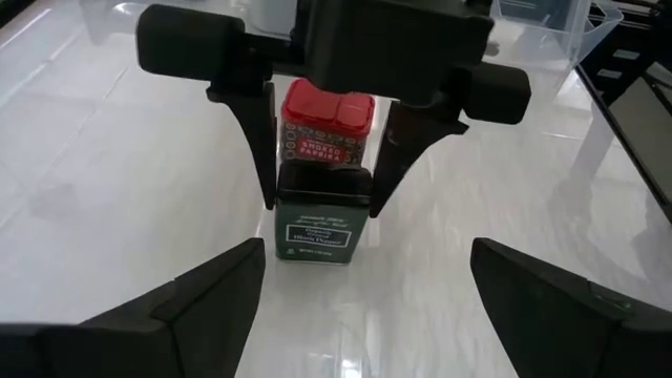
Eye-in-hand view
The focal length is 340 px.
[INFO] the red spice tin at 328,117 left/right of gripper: Left
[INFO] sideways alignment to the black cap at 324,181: Left by 0.7 in
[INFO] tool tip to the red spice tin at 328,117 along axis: 5.6 in
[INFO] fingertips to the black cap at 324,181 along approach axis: 3.7 in
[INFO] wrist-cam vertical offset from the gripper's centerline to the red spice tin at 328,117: Up by 0.9 in
